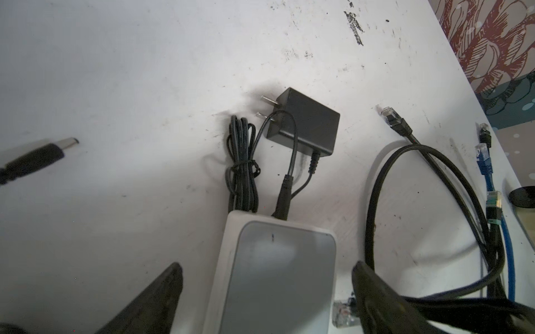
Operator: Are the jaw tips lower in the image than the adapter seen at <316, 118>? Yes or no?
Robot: Yes.
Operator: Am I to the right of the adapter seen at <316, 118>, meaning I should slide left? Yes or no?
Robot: no
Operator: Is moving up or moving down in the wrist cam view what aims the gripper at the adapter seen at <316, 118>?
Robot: Up, in its own frame.
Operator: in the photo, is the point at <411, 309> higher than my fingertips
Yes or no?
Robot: No.
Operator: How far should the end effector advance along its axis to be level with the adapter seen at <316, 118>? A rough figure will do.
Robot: About 0.08 metres, forward only.
